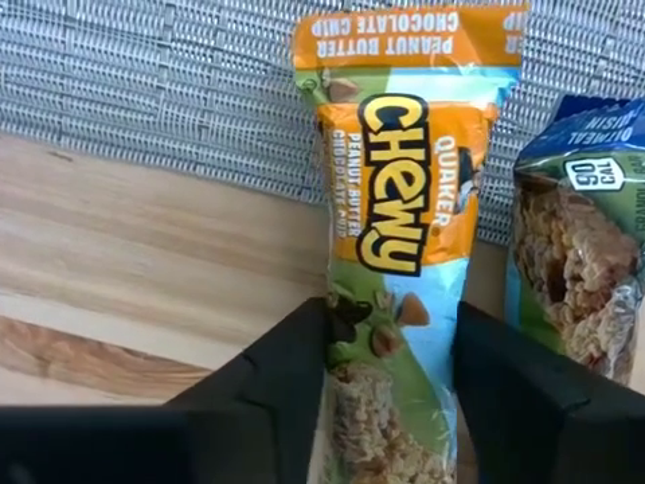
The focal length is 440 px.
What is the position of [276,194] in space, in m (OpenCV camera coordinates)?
(-0.010, -0.011, 0.100)

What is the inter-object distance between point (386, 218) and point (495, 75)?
0.03 meters

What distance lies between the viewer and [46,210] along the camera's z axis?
0.10m

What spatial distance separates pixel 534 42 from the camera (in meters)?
0.09

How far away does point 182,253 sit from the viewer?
0.347ft

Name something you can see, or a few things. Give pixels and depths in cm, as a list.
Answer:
- orange-and-green granola bar [399, 202]: 7.9 cm
- blue-wrapped bar [595, 230]: 7.6 cm

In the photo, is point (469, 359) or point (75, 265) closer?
point (469, 359)

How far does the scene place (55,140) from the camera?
0.329 ft

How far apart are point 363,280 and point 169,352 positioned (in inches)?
2.33

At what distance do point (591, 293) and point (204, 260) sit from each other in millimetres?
83

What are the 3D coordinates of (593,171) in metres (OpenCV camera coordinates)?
(0.048, -0.013, 0.073)

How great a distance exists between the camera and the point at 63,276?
0.11 m

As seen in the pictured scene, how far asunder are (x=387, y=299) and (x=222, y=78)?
5.7 centimetres

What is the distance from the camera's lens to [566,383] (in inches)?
2.44

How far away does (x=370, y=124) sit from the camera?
7.6 centimetres

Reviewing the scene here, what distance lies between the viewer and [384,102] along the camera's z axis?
0.246ft

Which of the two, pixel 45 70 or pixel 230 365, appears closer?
pixel 230 365

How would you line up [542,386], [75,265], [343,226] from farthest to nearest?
[75,265], [343,226], [542,386]
